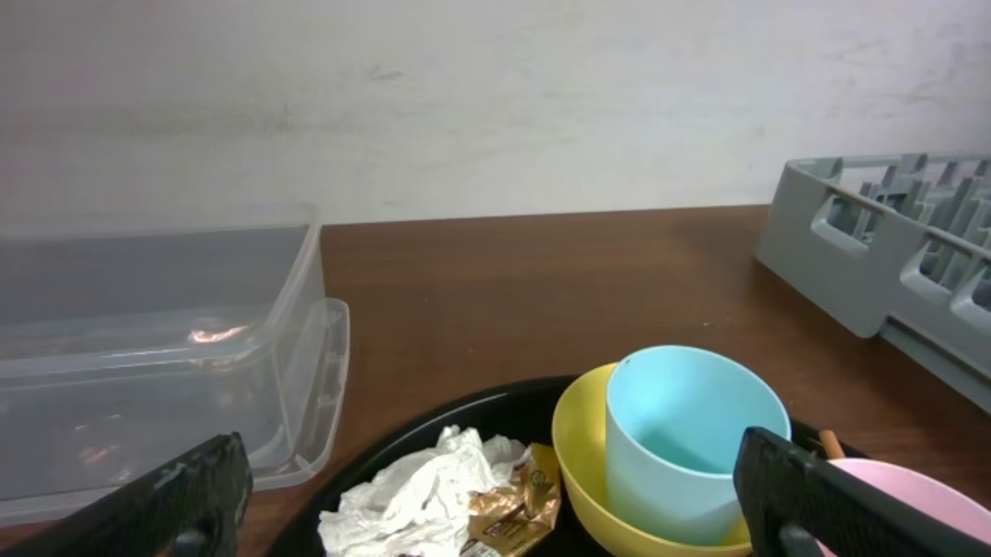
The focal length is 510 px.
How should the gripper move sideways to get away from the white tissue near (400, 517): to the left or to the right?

Right.

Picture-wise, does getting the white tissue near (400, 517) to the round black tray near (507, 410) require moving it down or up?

Up.

